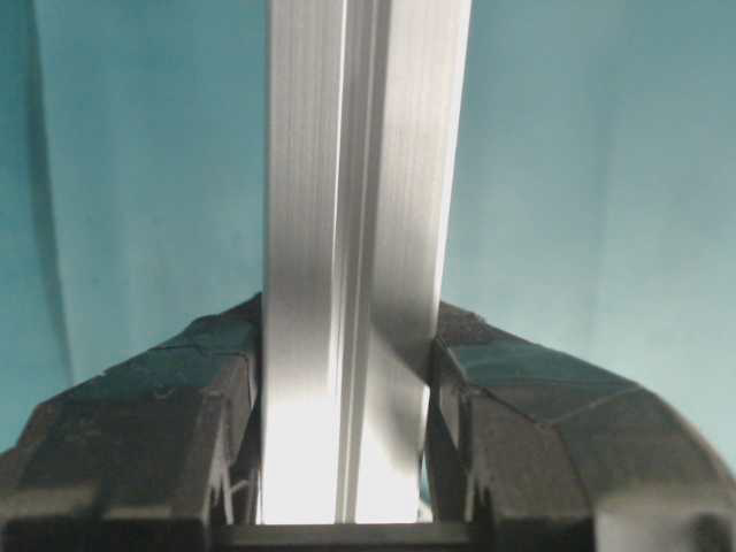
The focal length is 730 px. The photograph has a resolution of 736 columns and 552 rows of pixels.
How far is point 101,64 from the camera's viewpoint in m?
0.411

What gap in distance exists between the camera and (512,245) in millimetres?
468

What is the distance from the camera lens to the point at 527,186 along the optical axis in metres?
0.459

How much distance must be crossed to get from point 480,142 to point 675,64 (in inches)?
4.89

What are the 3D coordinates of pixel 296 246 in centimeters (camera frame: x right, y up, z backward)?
(-0.9, 0.4, -11.7)

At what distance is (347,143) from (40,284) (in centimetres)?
38.6

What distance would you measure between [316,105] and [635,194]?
395 mm

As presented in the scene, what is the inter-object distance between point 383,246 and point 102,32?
0.349 m

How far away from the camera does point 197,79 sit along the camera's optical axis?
16.27 inches

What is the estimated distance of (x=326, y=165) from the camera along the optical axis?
11.4 cm

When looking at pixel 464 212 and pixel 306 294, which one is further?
pixel 464 212

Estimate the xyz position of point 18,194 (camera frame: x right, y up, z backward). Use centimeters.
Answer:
(-19.8, 4.5, -43.0)

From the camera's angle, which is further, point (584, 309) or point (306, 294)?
point (584, 309)

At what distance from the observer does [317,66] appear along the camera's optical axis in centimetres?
11.0

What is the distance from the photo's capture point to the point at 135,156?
42.6 centimetres

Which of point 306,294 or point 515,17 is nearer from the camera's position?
point 306,294

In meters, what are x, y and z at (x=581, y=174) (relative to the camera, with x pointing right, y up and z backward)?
(0.142, 0.061, -0.457)

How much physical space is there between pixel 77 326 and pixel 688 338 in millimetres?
397

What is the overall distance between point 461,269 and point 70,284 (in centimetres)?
24.5

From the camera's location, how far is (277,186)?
4.48 inches

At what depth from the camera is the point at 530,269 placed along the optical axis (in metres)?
0.472
